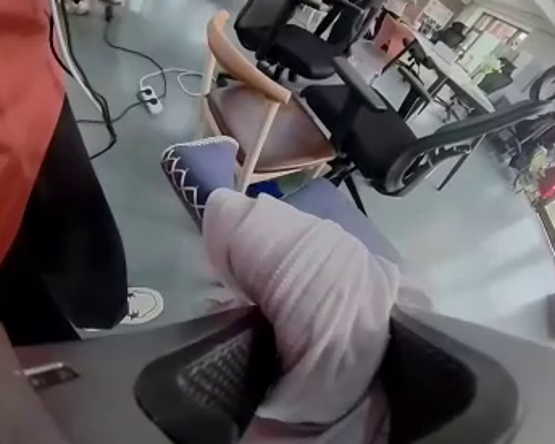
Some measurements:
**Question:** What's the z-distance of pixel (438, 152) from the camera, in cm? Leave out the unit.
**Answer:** 76.8

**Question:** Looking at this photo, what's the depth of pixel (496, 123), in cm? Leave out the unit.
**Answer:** 45.1

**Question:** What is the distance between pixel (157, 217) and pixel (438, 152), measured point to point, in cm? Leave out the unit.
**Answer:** 113.3

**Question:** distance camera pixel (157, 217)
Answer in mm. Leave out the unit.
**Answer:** 972

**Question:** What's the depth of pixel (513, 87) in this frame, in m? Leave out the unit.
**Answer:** 2.735

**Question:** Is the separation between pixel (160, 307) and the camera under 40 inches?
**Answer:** yep

